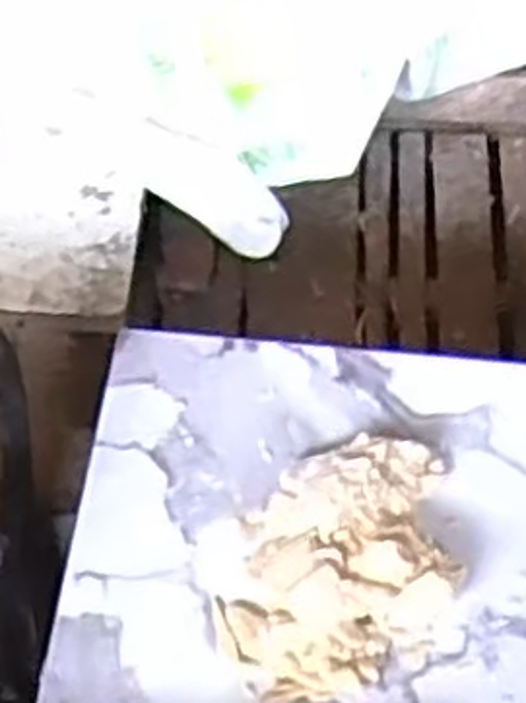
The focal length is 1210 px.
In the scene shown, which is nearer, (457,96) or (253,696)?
(253,696)

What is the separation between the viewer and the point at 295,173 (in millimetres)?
1112

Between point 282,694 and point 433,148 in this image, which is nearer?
point 282,694

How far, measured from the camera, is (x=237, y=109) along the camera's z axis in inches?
44.47

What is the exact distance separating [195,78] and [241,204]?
0.439ft

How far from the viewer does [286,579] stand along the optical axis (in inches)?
25.70

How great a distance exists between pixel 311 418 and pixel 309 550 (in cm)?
10.7

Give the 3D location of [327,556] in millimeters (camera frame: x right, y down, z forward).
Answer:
(35, 112, 653)

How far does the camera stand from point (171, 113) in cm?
111.9

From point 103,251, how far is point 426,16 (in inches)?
14.52

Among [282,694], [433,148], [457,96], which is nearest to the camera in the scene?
[282,694]

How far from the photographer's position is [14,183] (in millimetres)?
1151

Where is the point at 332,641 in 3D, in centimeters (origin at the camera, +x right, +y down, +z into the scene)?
(3.8, 15.6, 63.7)

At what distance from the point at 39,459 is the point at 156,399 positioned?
1.231 ft

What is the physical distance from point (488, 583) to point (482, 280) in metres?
0.685

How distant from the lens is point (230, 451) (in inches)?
28.76

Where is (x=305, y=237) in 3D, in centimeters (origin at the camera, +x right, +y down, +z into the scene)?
(4.7, -12.2, 133.2)

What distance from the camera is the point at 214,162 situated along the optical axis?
1082 mm

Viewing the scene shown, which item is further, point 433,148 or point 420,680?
point 433,148

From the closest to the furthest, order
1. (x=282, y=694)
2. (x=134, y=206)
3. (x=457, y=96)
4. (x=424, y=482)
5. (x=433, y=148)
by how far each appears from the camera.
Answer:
(x=282, y=694) → (x=424, y=482) → (x=134, y=206) → (x=457, y=96) → (x=433, y=148)

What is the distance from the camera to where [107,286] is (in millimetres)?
1084

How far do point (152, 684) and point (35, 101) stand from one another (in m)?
0.701

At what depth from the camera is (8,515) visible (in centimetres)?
81.6
